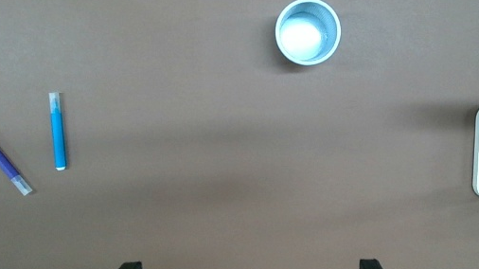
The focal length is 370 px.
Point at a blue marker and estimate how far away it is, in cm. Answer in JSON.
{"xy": [53, 96], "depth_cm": 60.8}
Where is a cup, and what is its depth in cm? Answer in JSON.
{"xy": [308, 26], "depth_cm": 58.9}
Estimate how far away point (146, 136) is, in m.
0.623
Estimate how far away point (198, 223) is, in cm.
64.8
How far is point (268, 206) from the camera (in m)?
0.643
